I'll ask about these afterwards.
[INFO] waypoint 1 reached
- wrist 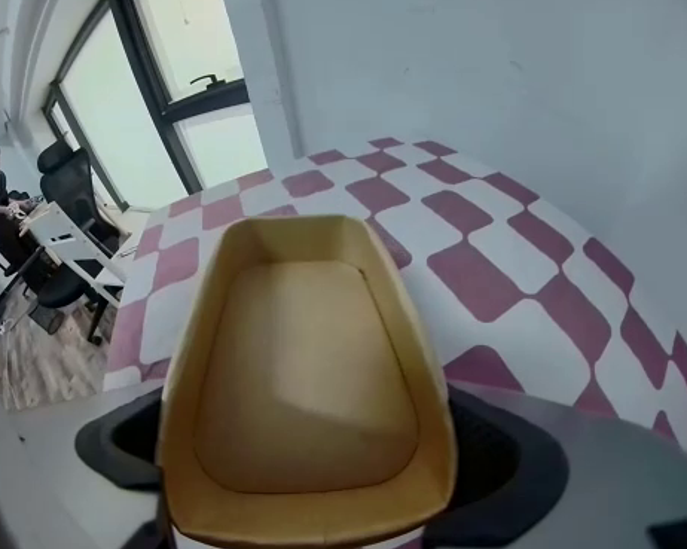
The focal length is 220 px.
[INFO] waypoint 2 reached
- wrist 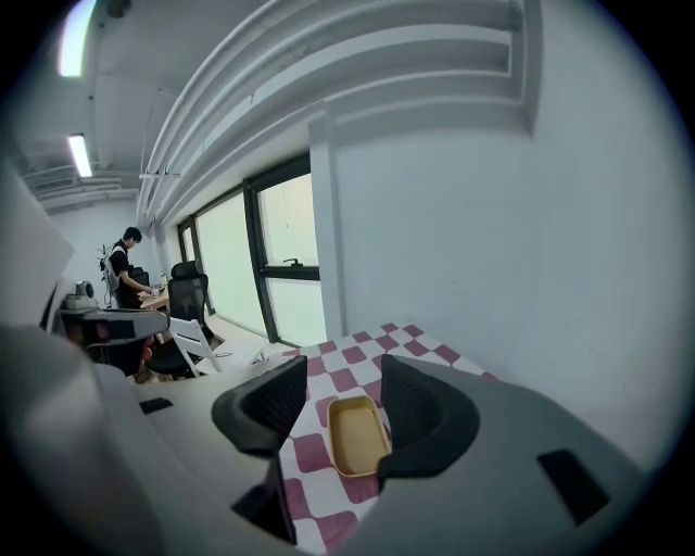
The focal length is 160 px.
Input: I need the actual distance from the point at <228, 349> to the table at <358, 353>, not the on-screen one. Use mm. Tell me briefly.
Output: Straight line: 1078 mm.
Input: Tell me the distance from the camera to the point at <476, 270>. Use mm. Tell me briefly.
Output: About 570 mm from the camera.
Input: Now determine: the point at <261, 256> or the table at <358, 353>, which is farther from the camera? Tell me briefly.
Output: Probably the point at <261, 256>.
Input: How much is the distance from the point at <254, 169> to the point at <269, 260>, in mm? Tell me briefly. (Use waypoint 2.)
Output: They're about 791 mm apart.
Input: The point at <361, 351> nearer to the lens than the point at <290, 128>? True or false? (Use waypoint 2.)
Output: True
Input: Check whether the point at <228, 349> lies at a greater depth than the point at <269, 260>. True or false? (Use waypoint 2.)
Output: False
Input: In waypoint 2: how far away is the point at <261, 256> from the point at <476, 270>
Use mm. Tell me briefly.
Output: Just about 1570 mm.
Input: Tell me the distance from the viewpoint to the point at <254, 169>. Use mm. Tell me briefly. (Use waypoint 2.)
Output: Roughly 1092 mm.
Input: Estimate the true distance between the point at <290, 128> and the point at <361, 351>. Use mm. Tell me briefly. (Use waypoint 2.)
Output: 1137 mm or so.
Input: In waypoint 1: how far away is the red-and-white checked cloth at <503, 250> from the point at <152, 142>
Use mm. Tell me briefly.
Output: About 1862 mm, straight-line.
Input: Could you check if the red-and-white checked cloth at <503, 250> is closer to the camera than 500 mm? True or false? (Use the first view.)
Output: True
